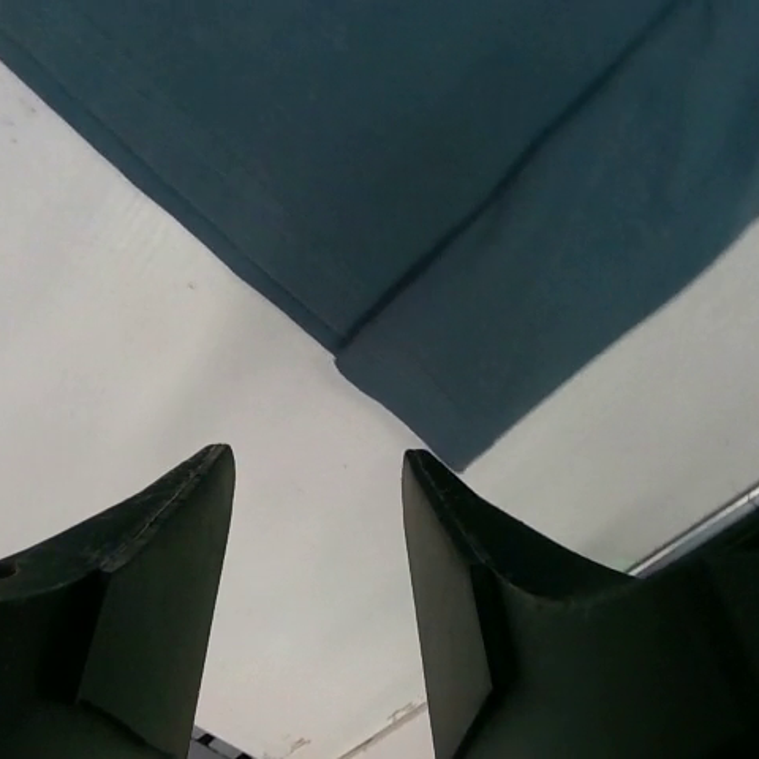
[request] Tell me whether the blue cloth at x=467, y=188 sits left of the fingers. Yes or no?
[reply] No.
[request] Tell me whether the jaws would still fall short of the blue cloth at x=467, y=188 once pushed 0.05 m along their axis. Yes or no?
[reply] Yes.
